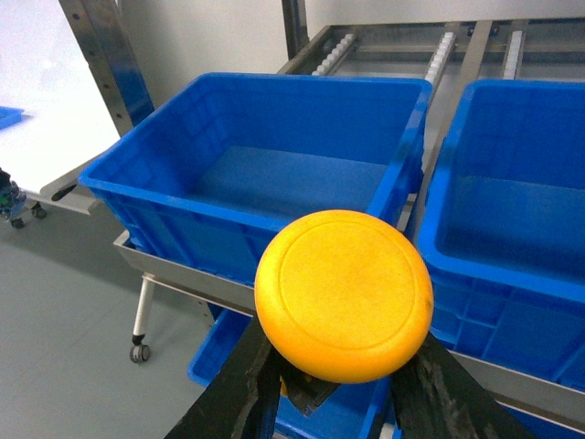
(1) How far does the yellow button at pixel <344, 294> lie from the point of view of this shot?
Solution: 2.8 in
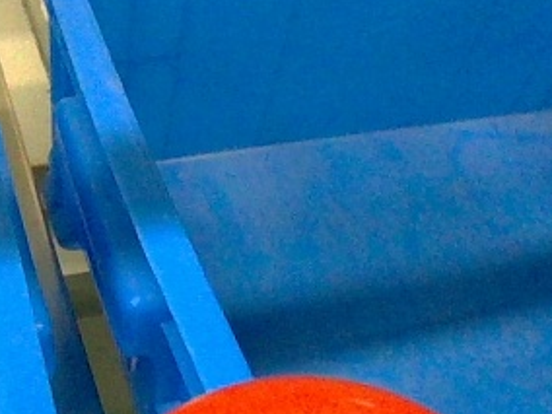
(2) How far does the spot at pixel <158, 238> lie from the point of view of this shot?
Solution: 9.4 in
